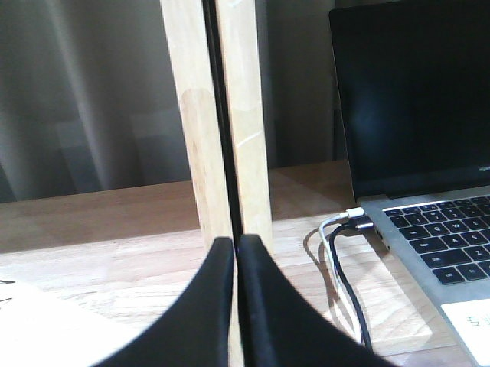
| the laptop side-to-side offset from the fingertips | 20.1 centimetres right |
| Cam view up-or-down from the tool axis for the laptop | up |
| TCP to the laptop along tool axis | 33.5 centimetres |
